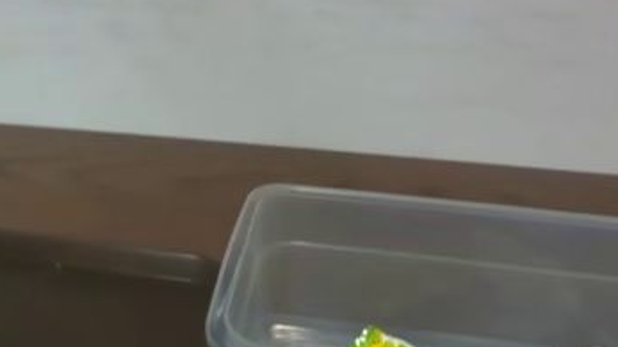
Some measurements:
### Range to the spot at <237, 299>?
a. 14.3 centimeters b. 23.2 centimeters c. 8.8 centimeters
b

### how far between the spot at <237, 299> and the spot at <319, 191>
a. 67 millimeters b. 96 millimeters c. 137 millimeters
b

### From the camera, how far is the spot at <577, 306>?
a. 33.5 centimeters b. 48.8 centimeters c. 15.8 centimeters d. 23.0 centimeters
a

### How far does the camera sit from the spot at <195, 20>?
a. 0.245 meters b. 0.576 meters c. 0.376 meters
b

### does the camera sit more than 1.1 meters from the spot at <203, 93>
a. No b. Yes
a

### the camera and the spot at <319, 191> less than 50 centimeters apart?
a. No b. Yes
b

